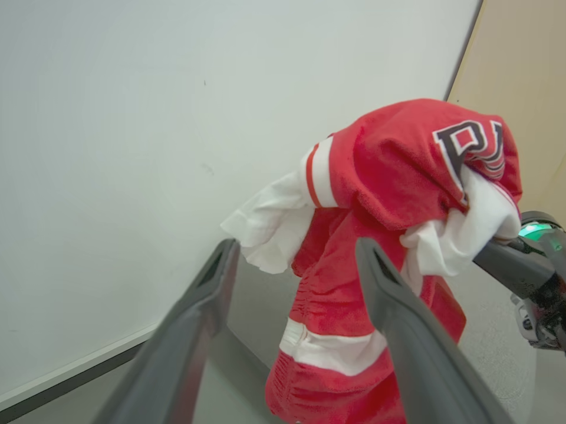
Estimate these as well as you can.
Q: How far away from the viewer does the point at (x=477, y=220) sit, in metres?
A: I'd estimate 0.14 m.
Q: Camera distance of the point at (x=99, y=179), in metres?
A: 0.45 m, roughly.
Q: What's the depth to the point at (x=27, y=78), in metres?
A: 0.35 m.
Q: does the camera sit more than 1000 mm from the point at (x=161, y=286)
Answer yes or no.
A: No
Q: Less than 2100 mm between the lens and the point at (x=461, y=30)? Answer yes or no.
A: Yes
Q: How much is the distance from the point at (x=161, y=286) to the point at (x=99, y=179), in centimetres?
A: The distance is about 27 cm.
